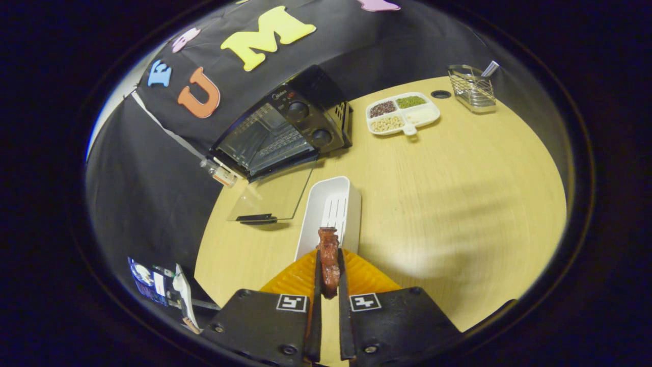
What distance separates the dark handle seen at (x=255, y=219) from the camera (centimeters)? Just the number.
30.2
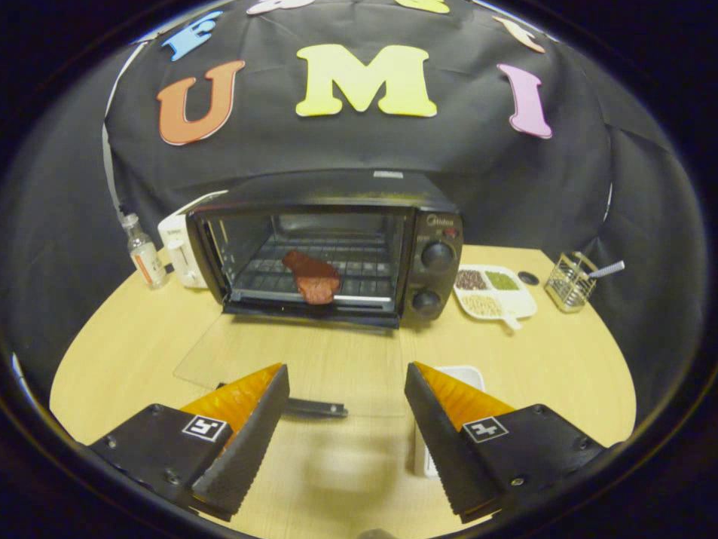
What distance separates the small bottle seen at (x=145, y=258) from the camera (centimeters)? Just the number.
37.2
